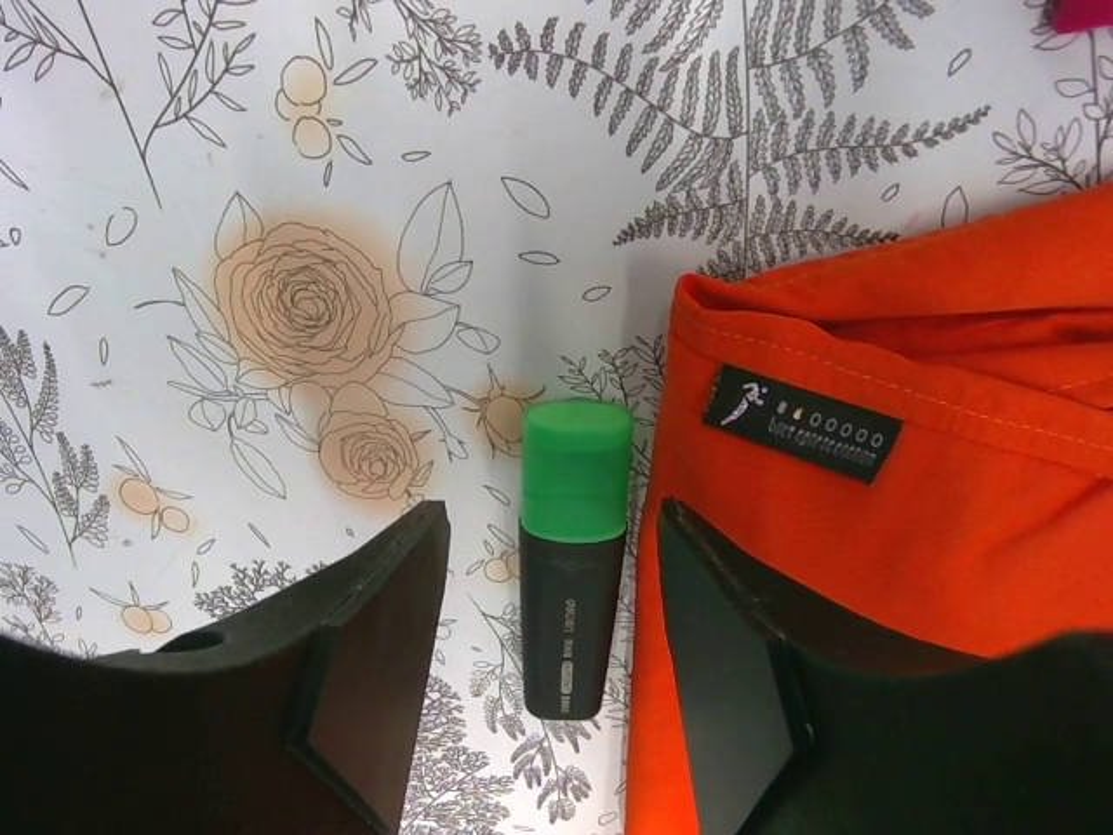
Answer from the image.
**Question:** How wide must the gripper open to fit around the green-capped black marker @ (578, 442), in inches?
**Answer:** It's about 1.0 in across.

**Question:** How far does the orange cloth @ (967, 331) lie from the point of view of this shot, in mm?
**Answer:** The orange cloth @ (967, 331) sits about 142 mm away.

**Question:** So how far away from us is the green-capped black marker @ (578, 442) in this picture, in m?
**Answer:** The green-capped black marker @ (578, 442) sits about 0.156 m away.

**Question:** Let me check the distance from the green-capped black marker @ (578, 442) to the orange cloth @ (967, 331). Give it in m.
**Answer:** I get 0.086 m.

